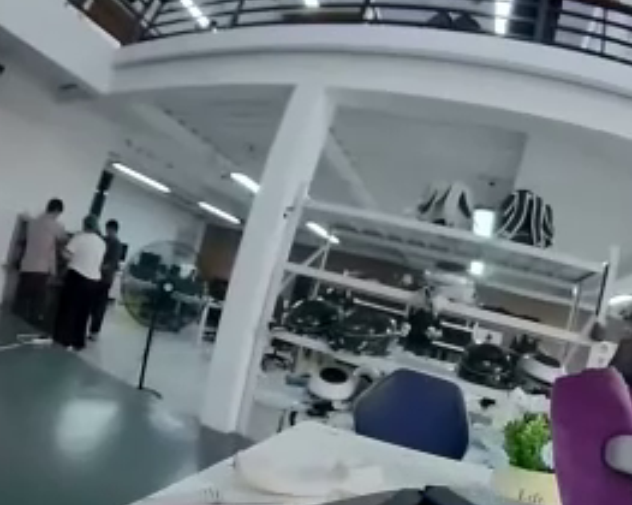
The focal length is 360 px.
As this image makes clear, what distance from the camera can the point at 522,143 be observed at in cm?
259.7

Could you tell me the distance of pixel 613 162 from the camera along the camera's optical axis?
2140mm

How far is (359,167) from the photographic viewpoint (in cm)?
438.6

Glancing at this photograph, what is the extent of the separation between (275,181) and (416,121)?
1405mm

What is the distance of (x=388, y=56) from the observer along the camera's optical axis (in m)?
2.288

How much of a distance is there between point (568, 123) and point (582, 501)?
7.209ft

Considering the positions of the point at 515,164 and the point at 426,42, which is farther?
the point at 515,164

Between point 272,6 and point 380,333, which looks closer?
point 380,333

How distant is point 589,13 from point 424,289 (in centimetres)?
254.3

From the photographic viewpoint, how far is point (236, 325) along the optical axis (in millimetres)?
2292

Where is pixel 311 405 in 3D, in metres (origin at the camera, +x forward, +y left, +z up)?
(2.063, 0.057, -0.895)

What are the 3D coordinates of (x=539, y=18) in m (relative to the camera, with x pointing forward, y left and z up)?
(2.117, -1.480, 1.788)

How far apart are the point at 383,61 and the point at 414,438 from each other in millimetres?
2253

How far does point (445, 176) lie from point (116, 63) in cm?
360.3

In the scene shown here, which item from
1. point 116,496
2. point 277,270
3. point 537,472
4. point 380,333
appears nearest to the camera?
point 537,472

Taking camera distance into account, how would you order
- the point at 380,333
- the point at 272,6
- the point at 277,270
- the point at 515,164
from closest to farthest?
1. the point at 380,333
2. the point at 277,270
3. the point at 515,164
4. the point at 272,6

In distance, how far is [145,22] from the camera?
12.967 feet

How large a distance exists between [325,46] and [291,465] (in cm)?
259.9

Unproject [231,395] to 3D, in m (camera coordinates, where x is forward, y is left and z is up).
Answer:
(2.223, 0.555, -0.874)

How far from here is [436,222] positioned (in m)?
2.115

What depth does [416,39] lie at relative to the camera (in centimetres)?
214.1

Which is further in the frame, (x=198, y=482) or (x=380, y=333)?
(x=380, y=333)

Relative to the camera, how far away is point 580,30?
198.6 cm
